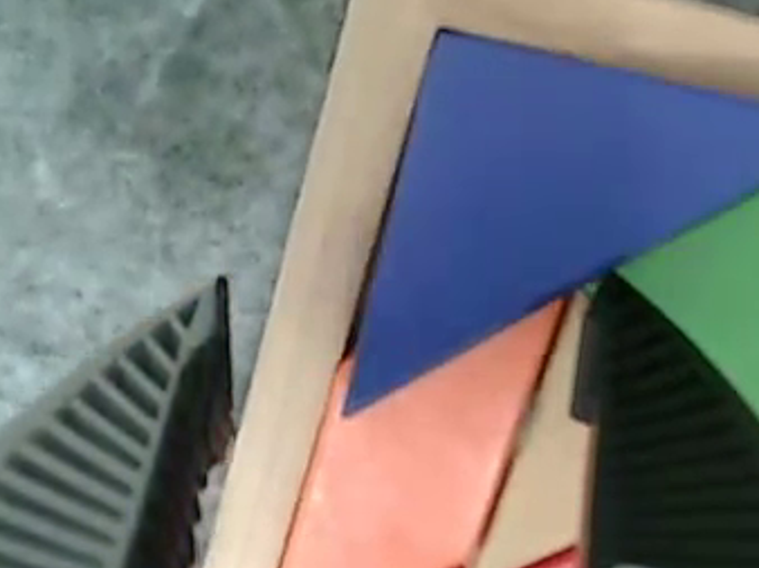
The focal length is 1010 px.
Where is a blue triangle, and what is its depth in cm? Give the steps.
Position in the image: (549, 165)
Edge pixels: (469, 36), (599, 274)
Size in the image = sqrt((599 - 469)^2 + (274 - 36)^2) = 271 px
True size: about 3.5 cm
Depth = focal length * true size / size in the image = 1010 * 3.5 / 271 = 13.0 cm
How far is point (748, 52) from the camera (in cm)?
11.9
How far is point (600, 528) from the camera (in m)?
0.087
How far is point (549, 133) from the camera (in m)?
0.123
